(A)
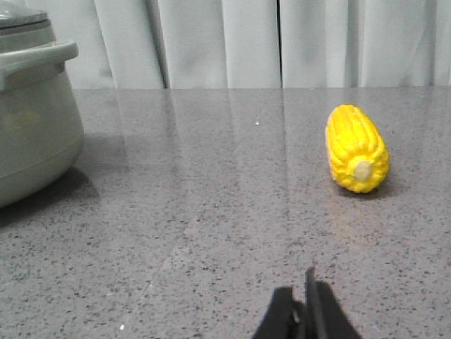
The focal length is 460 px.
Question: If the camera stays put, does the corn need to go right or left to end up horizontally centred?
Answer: left

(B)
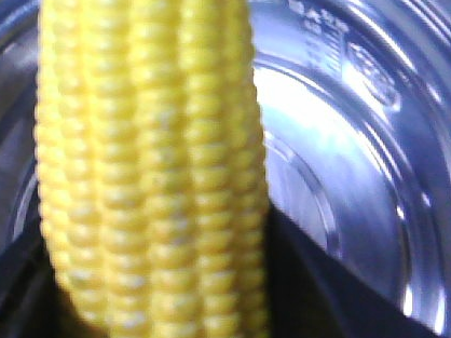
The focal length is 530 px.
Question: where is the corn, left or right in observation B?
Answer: left

